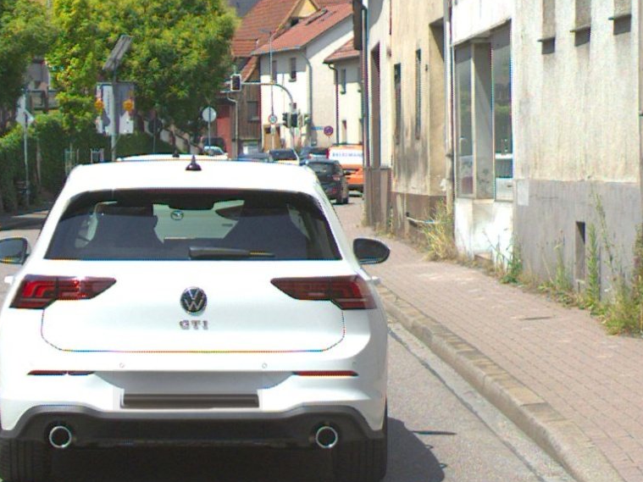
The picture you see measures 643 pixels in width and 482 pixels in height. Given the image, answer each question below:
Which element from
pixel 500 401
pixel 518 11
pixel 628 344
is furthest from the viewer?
pixel 518 11

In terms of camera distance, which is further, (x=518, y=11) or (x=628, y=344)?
(x=518, y=11)

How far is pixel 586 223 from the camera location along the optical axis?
2527 cm

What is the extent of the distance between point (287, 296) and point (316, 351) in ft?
0.86

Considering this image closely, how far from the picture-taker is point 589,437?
14.4 metres

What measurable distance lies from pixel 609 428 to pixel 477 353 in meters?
5.35

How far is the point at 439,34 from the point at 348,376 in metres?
29.6

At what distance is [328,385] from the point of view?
12.1 metres

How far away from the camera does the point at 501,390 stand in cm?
1817

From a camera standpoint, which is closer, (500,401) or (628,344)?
(500,401)

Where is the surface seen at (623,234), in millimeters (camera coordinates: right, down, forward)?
(2397, -56, 23108)

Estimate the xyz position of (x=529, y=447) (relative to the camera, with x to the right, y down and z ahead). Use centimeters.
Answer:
(109, 107, 1513)

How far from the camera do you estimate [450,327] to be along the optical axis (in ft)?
76.1

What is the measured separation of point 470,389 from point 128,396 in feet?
22.7

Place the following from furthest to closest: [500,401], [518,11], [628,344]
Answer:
[518,11] > [628,344] > [500,401]

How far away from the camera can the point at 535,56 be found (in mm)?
28953

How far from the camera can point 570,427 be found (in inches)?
593

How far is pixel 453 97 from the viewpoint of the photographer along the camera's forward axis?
3911 centimetres

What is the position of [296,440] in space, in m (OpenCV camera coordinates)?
(-0.10, 0.82, 12.10)

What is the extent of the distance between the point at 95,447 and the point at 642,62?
10.9 meters

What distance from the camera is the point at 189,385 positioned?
476 inches

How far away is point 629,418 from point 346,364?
327cm
